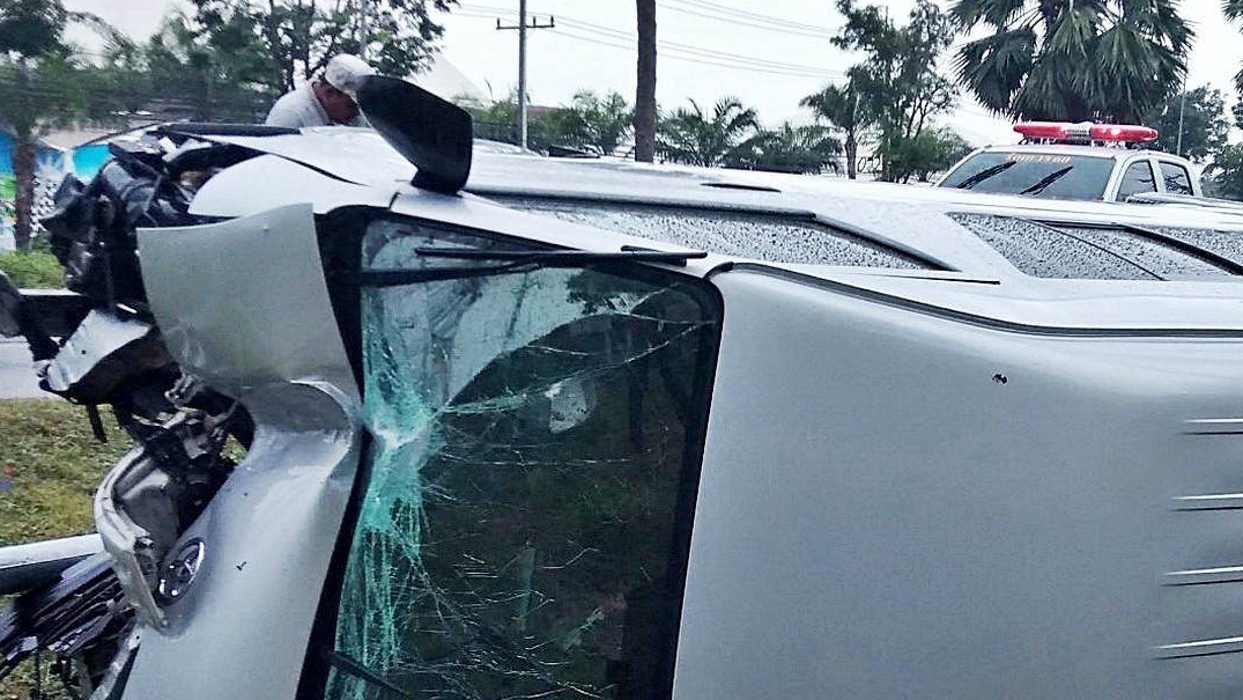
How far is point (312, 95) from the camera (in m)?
4.48
